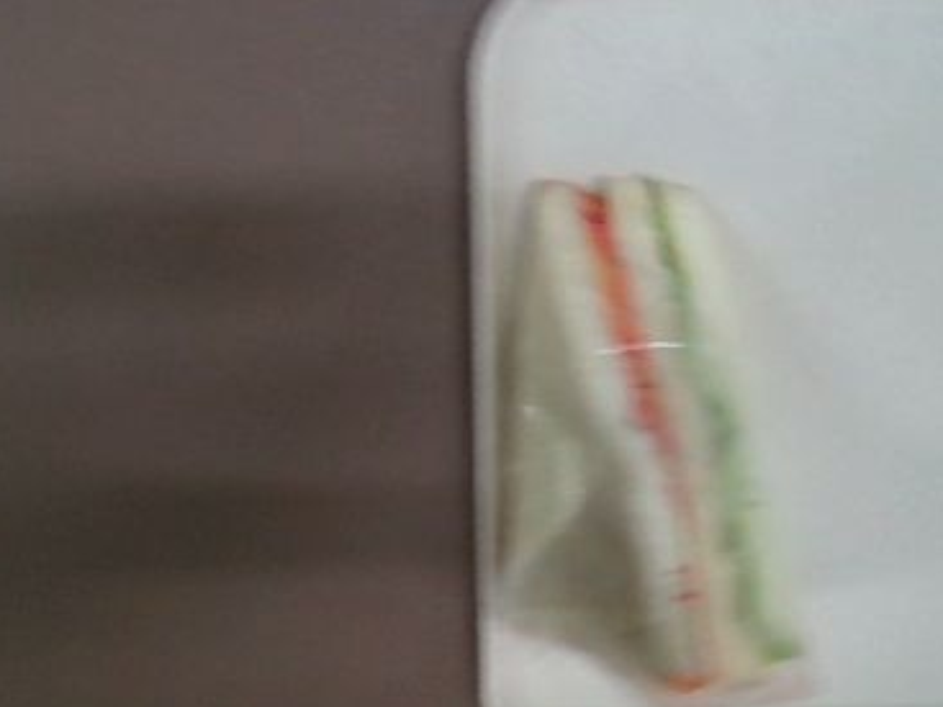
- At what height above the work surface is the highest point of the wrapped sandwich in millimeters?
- 100 mm
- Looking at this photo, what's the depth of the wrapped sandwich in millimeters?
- 264 mm
